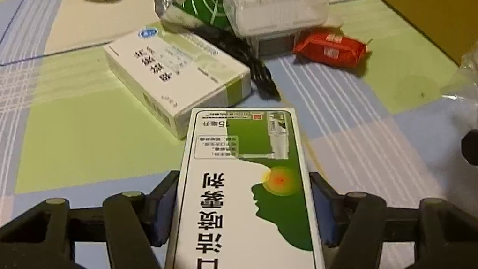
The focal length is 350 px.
Seen from the reverse side of a transparent slide of this photo, which side of the worktop near (18, 162) is the small red wrapped packet near (330, 49) on: left or right? left
In normalised coordinates running from -1 at the right edge to +1 at the left edge, is the worktop near (18, 162)'s horizontal coordinate negative or positive? positive
If a gradient fades the image to black at its top edge, which of the worktop near (18, 162) or the small red wrapped packet near (330, 49) would be dimmed more? the small red wrapped packet
Reading the picture as a north-up map, is the small red wrapped packet near (330, 49) further north than the worktop near (18, 162)? yes
